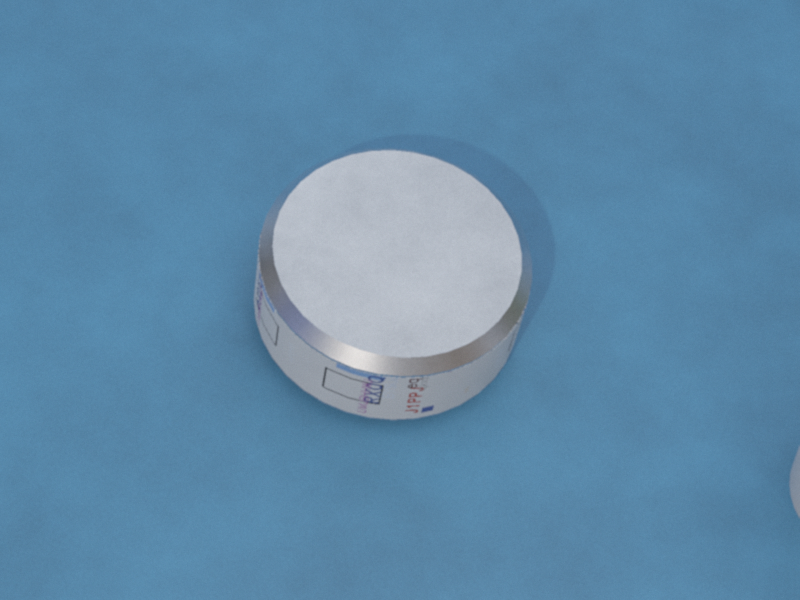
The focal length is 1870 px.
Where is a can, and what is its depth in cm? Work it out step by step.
Location: (391, 283)
Edge pixels: (257, 271), (527, 298)
Span in pixels = √((527 - 257)² + (298 - 271)²) = 271 px
True span ≈ 8.3 cm
Distance = focal length · true span / span in pixels = 1870 · 8.3 / 271 = 57.3 cm
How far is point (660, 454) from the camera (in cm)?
58.7
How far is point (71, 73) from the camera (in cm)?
64.1
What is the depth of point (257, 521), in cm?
55.7
